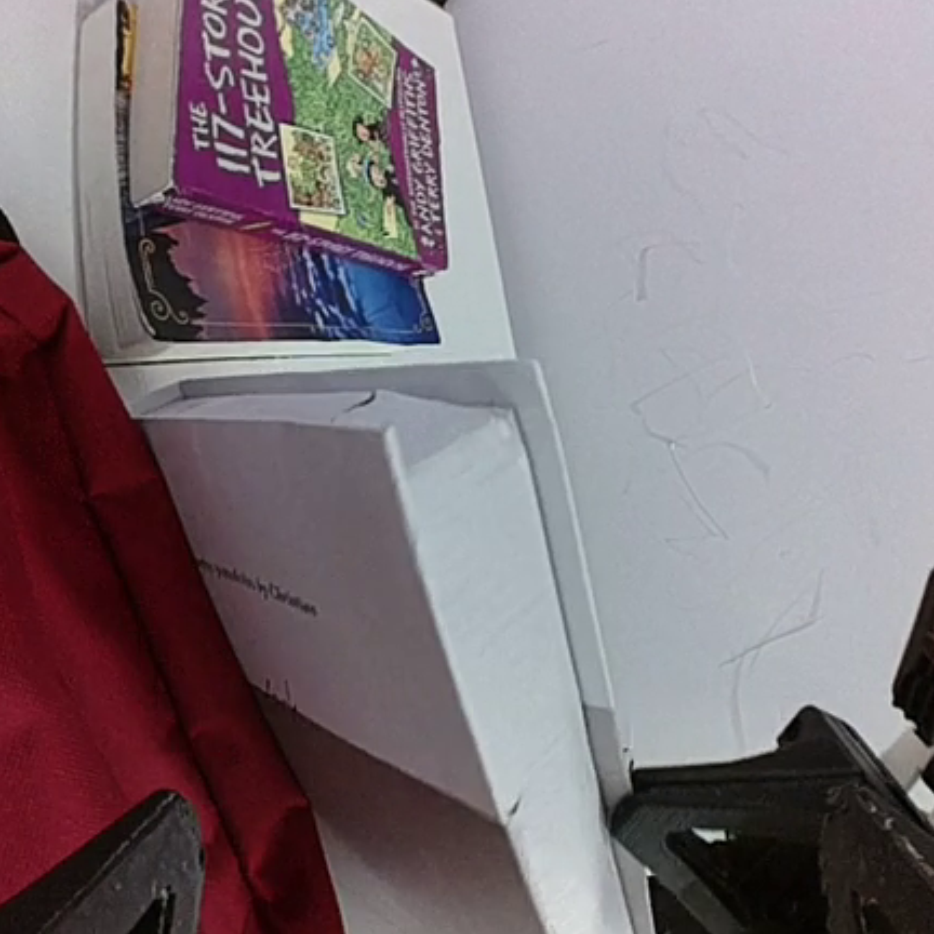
**Question:** Give the up/down error between the gripper's forward axis and the book near (x=282, y=109), measured in the wrist camera view.
**Answer:** Shift 10.3 cm up to line up.

**Question:** tcp to the book near (x=282, y=109) along the approach axis, how far
**Answer:** Still 24.6 cm.

**Question:** How far do I need to slide sideways to line up with the book near (x=282, y=109)?
**Answer:** Should be 10.0 cm left.

